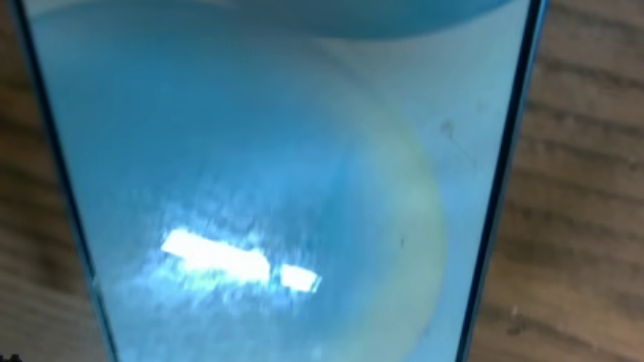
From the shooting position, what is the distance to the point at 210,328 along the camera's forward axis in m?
0.10

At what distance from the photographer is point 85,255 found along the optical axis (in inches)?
3.65

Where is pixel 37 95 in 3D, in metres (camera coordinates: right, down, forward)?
(-0.049, -0.015, 0.084)

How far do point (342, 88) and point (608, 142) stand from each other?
53 mm

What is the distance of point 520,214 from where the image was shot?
0.10 metres

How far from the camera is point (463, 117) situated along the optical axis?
0.08 metres

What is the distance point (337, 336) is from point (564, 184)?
0.05 m

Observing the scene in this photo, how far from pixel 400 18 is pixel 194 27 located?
30 mm

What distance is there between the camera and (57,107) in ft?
0.26

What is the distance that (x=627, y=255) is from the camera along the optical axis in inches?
4.38

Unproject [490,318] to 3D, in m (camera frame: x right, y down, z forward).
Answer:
(0.037, 0.031, 0.116)

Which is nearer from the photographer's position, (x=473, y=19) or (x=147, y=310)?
(x=473, y=19)

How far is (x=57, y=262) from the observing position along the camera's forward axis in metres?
0.10

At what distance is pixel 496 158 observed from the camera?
88mm

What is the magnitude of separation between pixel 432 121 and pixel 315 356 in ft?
0.18

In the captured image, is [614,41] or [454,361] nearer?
[614,41]

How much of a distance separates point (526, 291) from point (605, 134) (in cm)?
3.7

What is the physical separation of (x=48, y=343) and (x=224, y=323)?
0.147 feet

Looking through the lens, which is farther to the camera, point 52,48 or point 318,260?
point 318,260

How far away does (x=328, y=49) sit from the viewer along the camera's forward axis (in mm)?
77

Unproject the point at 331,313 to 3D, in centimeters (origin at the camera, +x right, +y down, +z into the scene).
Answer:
(0.2, 2.7, 10.1)
